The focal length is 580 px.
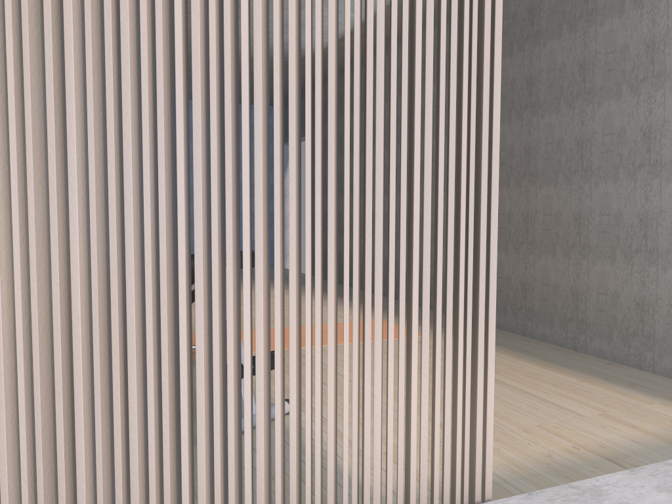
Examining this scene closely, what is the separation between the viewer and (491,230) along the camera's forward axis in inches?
52.3

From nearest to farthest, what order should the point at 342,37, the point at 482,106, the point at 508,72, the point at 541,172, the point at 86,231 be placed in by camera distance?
the point at 86,231, the point at 482,106, the point at 541,172, the point at 508,72, the point at 342,37

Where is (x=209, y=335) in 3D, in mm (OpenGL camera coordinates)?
(-242, -160, -1110)

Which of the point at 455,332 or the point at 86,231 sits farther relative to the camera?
the point at 455,332

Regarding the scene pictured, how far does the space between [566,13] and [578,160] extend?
39.6 inches

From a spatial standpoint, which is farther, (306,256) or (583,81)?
(583,81)

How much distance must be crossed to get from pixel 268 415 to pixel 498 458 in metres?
1.35

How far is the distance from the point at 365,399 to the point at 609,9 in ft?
11.1

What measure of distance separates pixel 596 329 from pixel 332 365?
10.1ft

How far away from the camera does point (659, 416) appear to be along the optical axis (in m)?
2.66

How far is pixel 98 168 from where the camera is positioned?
3.30ft

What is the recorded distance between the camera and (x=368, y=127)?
1.19 metres

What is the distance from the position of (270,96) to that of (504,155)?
18.2 feet

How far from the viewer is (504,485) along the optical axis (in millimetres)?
1977

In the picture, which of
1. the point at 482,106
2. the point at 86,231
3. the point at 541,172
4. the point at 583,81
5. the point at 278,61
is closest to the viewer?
the point at 86,231

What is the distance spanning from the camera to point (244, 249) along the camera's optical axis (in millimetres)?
1102

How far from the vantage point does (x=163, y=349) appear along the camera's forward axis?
1058 millimetres

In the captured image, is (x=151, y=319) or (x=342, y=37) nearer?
(x=151, y=319)

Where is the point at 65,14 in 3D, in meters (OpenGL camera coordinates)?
(-0.45, 0.39, -0.96)

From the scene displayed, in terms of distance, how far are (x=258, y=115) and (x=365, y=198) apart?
0.28 metres

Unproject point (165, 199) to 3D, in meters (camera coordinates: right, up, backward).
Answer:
(-0.30, 0.09, -1.04)

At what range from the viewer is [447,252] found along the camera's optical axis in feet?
4.22

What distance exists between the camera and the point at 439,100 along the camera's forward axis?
1.26 meters
